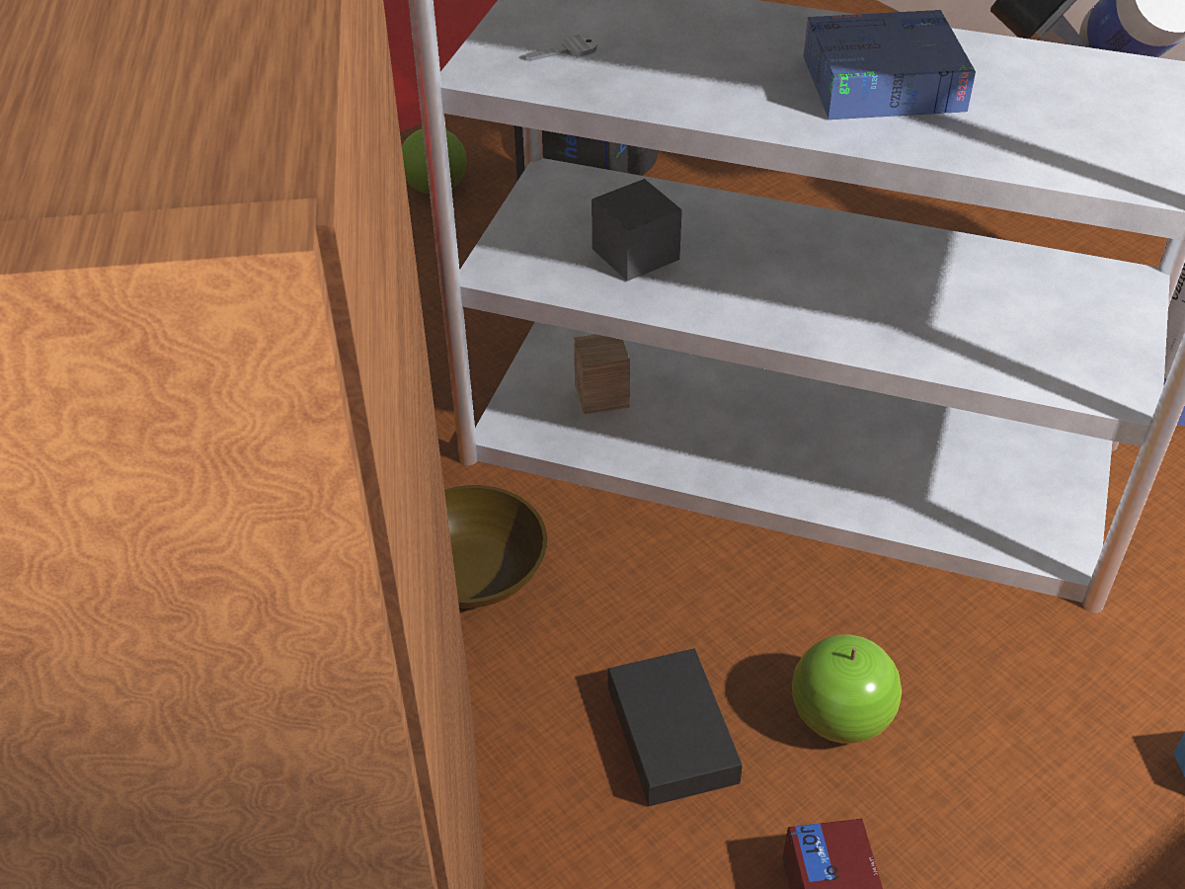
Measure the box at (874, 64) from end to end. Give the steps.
Physical size ≈ 9.3 cm
Edge pixels: (807, 68), (968, 60)
Size in the image = sqrt((968 - 807)^2 + (68 - 60)^2) = 161 px
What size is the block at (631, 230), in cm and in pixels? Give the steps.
Physical size ≈ 6.8 cm
Edge pixels: (592, 246), (682, 212)
Size in the image = sqrt((682 - 592)^2 + (246 - 212)^2) = 96 px
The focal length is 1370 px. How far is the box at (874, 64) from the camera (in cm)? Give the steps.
Depth = focal length * physical size / size in the image = 1370 * 9.3 / 161 = 79.1 cm
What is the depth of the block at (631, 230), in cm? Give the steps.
Depth = focal length * physical size / size in the image = 1370 * 6.8 / 96 = 97.0 cm
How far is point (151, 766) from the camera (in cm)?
36.4
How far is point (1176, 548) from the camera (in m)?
0.98
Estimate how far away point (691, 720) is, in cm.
85.7
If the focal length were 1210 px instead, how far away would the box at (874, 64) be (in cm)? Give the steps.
Depth = focal length * physical size / size in the image = 1210 * 9.3 / 161 = 69.9 cm
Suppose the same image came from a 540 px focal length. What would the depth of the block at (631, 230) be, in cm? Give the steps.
Depth = focal length * physical size / size in the image = 540 * 6.8 / 96 = 38.2 cm
